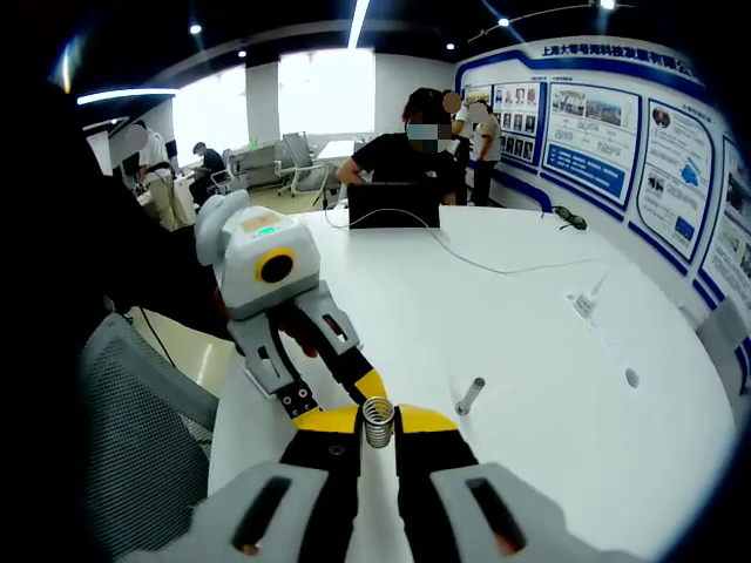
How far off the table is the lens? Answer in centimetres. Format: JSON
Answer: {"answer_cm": 24.7}
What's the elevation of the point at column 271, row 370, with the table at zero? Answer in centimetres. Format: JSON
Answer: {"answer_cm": 11.1}
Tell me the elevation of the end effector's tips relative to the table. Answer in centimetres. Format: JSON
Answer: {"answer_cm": 12.1}
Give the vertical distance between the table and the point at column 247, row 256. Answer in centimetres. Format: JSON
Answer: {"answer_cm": 18.3}
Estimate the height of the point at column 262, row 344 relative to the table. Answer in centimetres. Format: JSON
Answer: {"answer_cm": 12.0}
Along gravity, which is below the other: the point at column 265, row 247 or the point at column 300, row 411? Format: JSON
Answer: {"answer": "point at column 300, row 411"}
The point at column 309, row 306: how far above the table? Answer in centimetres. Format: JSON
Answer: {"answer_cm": 12.1}
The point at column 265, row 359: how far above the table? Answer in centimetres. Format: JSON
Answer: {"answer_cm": 11.5}
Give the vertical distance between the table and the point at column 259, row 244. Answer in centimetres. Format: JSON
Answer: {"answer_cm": 18.7}
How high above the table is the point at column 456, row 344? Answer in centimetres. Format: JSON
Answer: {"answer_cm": 0.0}
